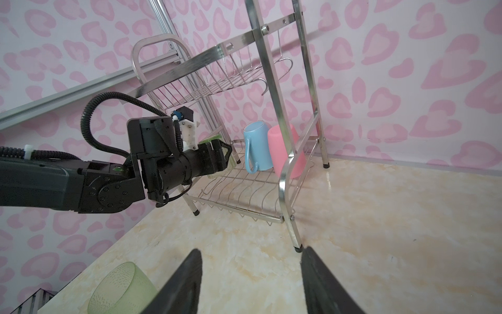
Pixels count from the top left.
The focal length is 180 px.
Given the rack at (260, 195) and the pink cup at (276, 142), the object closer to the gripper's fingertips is the pink cup.
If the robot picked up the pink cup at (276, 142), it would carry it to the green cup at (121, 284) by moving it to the left in the frame.
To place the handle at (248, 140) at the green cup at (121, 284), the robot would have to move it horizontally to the left in the image.
